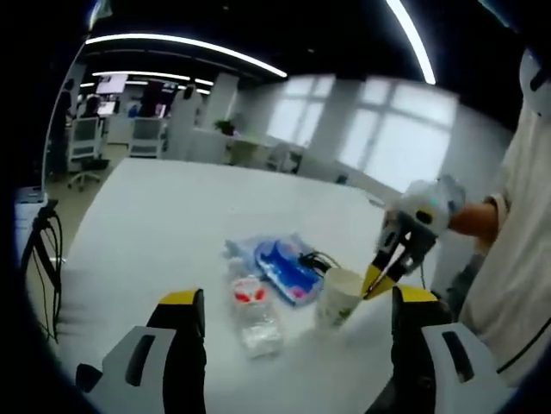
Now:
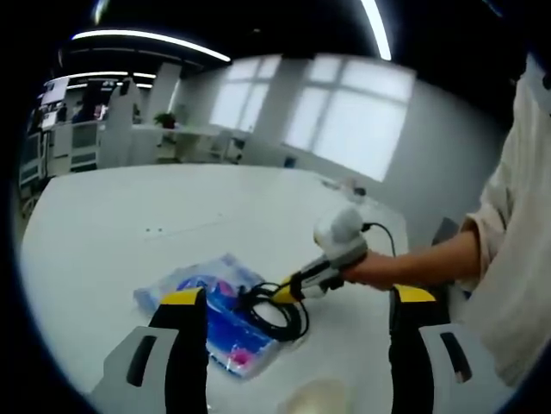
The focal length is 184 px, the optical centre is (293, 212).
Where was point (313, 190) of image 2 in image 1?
[360, 205]
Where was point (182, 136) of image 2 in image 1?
[238, 144]
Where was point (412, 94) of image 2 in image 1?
[456, 119]
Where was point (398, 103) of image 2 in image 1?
[442, 128]
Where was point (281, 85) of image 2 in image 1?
[335, 105]
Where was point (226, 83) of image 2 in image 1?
[283, 98]
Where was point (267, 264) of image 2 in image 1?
[319, 246]
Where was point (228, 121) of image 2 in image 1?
[284, 134]
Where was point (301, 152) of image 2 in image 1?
[353, 171]
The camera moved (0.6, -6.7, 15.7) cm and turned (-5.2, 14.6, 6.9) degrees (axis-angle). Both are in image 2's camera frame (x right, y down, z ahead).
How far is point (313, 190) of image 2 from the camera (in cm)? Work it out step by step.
In image 1: (360, 205)
Lens distortion: small
Corrected for the turn = (360, 205) rotated by (5.2, -14.6, -6.9) degrees = (309, 184)
Parallax in y = 184 - 190 = -6 px, too small to triangulate
Depth ≈ 124.3 cm
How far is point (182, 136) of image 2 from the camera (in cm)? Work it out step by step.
In image 1: (238, 144)
Lens distortion: too large to triangulate
Depth ≈ 306.9 cm
